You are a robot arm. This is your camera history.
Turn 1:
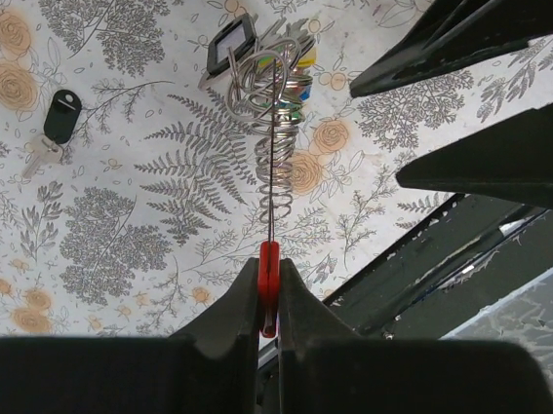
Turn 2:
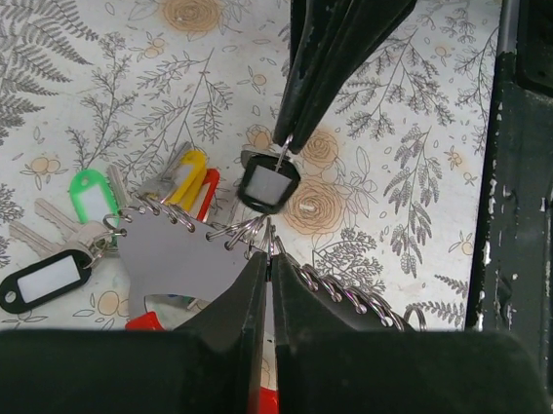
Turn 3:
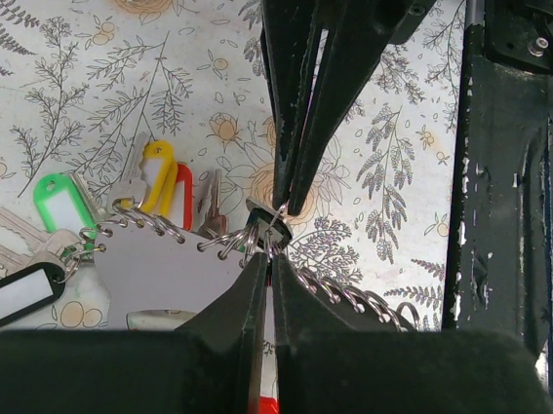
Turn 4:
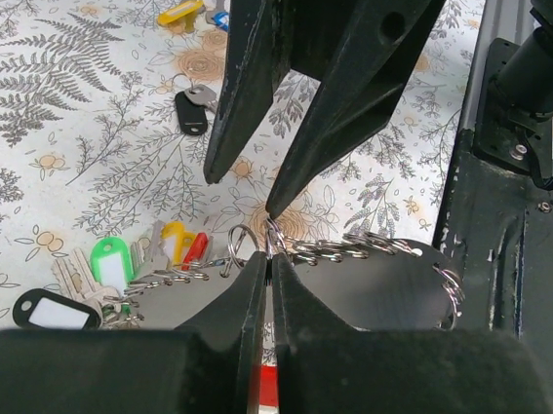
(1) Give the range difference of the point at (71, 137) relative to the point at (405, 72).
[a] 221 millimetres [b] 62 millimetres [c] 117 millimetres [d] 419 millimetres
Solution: [c] 117 millimetres
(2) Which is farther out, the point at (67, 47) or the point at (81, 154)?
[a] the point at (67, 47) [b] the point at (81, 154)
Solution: [a] the point at (67, 47)
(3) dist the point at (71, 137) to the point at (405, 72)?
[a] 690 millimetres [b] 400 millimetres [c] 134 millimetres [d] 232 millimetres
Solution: [d] 232 millimetres
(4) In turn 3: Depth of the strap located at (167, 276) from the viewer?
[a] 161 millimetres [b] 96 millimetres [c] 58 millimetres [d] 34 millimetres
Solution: [a] 161 millimetres
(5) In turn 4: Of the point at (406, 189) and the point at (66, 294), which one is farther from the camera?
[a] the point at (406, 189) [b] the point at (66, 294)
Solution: [a] the point at (406, 189)
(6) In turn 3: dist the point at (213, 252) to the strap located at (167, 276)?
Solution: 23 millimetres
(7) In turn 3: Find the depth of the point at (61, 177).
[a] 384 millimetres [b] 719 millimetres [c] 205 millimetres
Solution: [c] 205 millimetres
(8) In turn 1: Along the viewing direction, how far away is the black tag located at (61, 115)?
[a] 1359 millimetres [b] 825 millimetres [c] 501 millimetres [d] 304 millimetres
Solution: [d] 304 millimetres
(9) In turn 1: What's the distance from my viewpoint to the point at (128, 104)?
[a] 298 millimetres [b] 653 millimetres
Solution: [a] 298 millimetres
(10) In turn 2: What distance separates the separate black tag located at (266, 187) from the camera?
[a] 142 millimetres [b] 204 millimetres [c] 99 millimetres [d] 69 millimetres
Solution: [a] 142 millimetres
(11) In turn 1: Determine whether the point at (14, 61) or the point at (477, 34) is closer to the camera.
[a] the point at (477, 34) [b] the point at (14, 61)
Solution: [a] the point at (477, 34)
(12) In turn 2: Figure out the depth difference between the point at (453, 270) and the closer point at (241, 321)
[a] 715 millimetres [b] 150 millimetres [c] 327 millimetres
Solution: [b] 150 millimetres
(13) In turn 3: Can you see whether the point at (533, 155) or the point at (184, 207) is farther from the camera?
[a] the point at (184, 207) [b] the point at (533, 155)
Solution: [b] the point at (533, 155)
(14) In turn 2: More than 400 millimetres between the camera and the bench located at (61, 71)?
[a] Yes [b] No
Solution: [b] No
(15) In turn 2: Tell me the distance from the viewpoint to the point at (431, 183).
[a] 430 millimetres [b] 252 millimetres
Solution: [b] 252 millimetres
